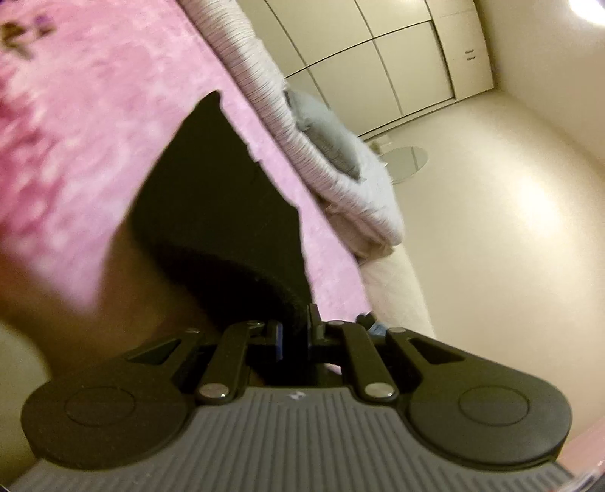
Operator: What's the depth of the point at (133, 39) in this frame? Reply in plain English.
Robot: Roughly 31.8 cm from the viewpoint.
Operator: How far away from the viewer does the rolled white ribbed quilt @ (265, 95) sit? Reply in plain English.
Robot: 74.7 cm, roughly.
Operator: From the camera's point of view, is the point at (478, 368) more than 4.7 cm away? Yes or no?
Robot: Yes.
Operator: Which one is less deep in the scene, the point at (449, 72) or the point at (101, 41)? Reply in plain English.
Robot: That's the point at (101, 41).
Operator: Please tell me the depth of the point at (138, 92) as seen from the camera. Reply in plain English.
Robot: About 29.9 cm.
